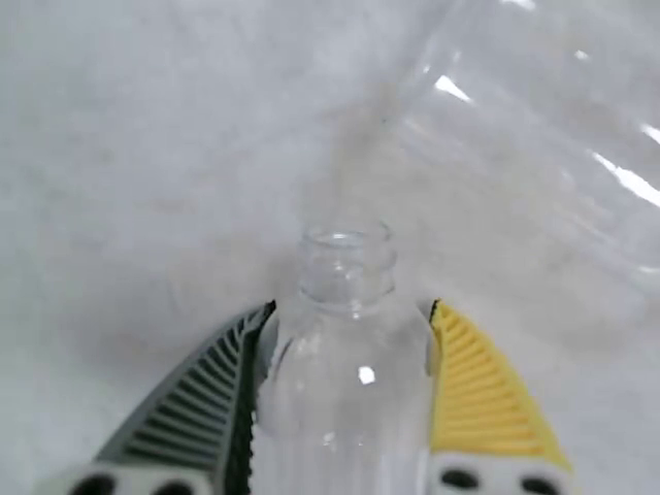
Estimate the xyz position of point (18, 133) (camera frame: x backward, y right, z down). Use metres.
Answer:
(-0.120, -0.081, -0.030)

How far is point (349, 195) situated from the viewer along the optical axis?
0.123 m

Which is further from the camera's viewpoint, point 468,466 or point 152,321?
point 152,321

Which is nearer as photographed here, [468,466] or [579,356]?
[468,466]

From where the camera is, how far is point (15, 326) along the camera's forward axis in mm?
136

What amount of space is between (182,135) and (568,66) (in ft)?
0.318

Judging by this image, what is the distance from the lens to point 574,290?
0.422 ft

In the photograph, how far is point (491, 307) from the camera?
0.429 feet

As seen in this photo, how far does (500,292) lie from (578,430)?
5.2 cm

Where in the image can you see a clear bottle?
(345, 341)

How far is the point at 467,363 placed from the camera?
0.124 meters

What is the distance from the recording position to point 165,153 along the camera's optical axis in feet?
0.396

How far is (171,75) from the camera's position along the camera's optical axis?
11.6 cm

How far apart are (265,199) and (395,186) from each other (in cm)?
3.5

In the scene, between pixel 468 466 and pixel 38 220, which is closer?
pixel 468 466

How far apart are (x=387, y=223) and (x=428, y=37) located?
0.047 metres

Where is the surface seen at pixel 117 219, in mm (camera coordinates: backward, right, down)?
(-126, -58, -8)

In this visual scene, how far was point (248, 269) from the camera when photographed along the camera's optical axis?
130 mm
